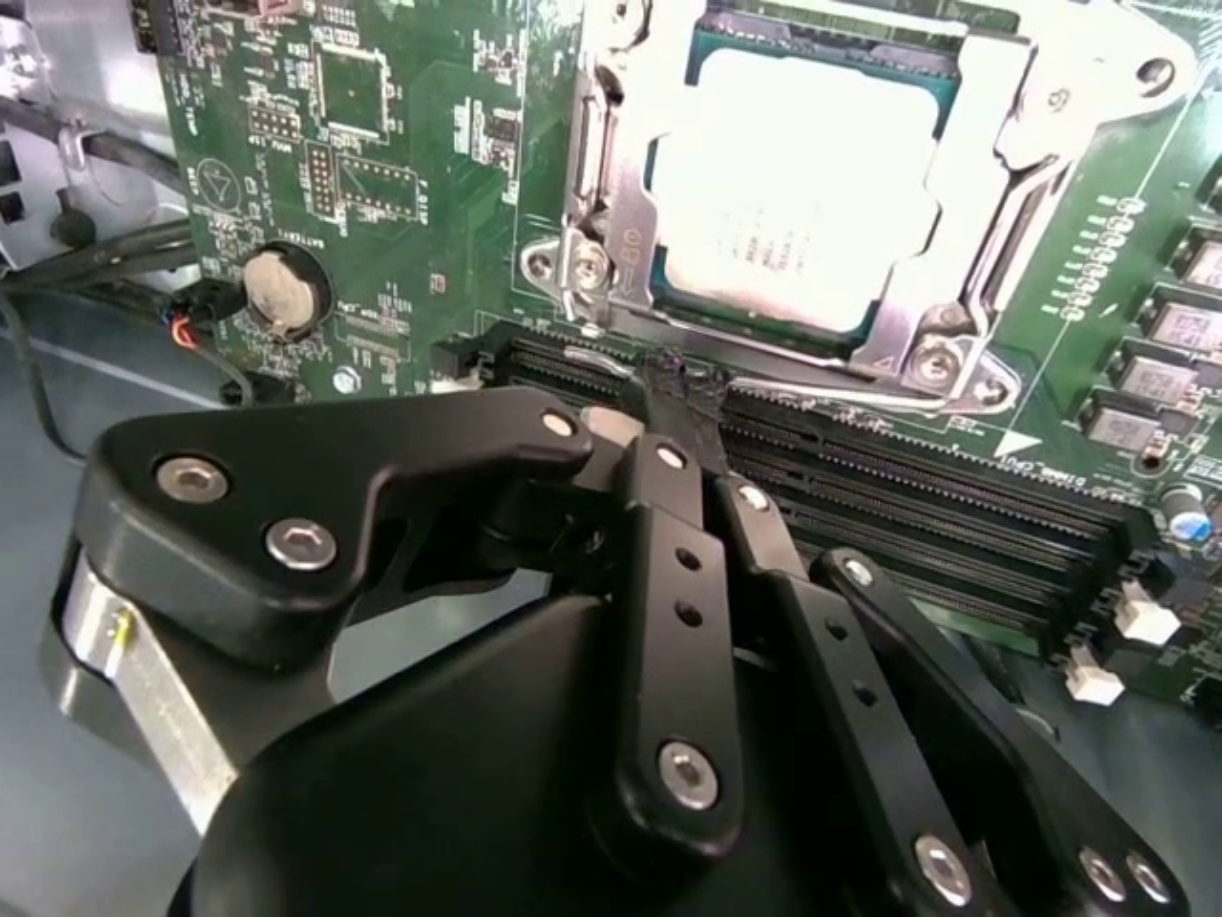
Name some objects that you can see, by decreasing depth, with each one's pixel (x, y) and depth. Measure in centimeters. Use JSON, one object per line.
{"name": "black cable", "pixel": [142, 302], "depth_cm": 23.3}
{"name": "black cable", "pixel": [75, 266], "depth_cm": 21.7}
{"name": "black cable", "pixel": [167, 258], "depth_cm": 21.1}
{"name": "black cable", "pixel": [27, 363], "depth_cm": 20.2}
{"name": "black cable", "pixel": [41, 123], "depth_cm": 20.1}
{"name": "black cable", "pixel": [990, 658], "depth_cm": 17.6}
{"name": "green motherboard", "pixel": [415, 149], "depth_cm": 15.8}
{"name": "blue silver capacitor", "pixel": [1188, 520], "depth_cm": 13.7}
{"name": "metal CPU socket bracket", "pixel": [1030, 102], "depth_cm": 11.4}

